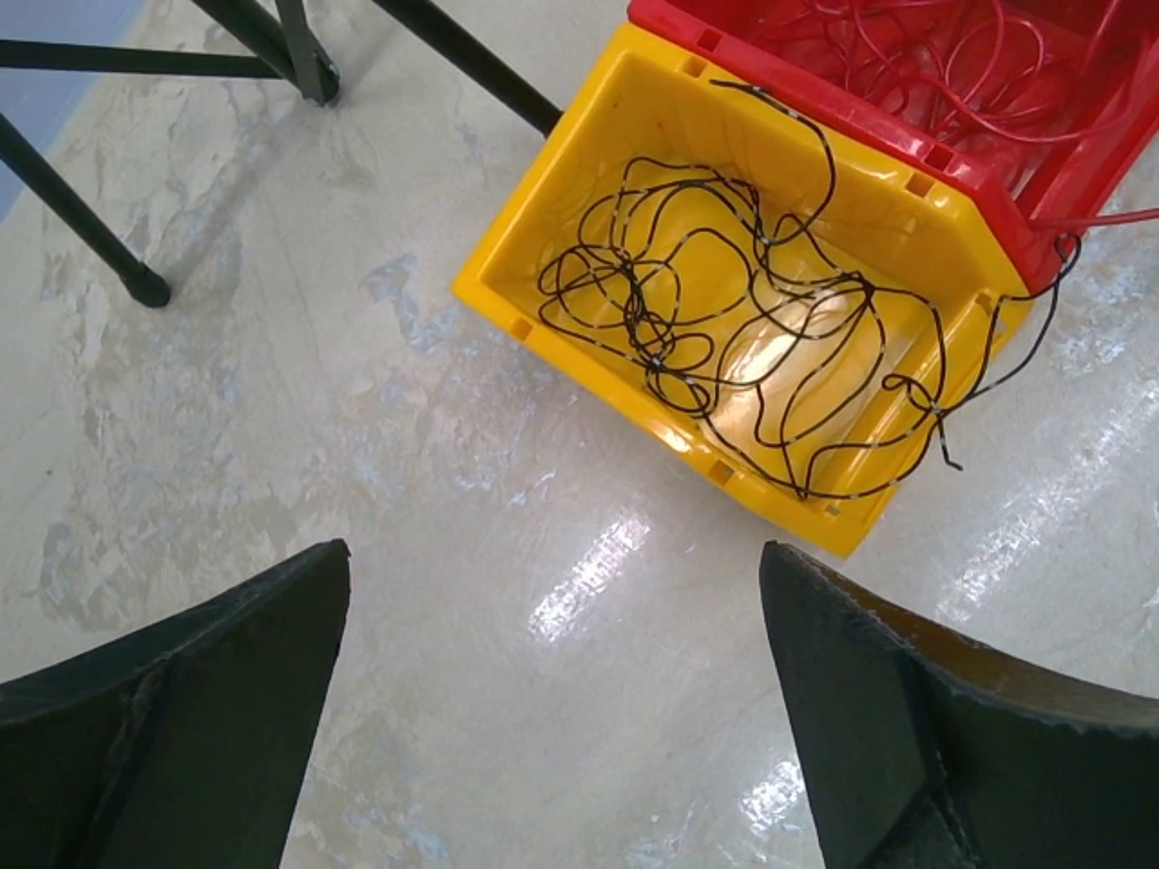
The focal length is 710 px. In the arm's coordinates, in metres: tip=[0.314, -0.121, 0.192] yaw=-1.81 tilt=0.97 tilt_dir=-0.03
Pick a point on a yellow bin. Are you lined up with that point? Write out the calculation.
Yellow bin: pixel (895, 225)
Going straight down, the gripper lands at: (685, 531)
Gap right in the picture ≈ 0.086 m
Gap up in the picture ≈ 0.109 m
Picture right, in the arm's axes = (cos(yaw), sin(yaw)) = (cos(-1.81), sin(-1.81)) = (-0.237, -0.972)
Picture up, in the arm's axes = (-sin(yaw), cos(yaw)) = (0.972, -0.237)
Move = gap right × picture right + gap up × picture up = 0.086 × (-0.237, -0.972) + 0.109 × (0.972, -0.237) = (0.086, -0.109) m
New position = tip + move = (0.314, -0.121) + (0.086, -0.109) = (0.400, -0.230) m
Length of the move = √(0.086² + (-0.109)²) = 0.139 m
Lined up (within 0.02 m)? 0.139 ≥ 0.02, so no
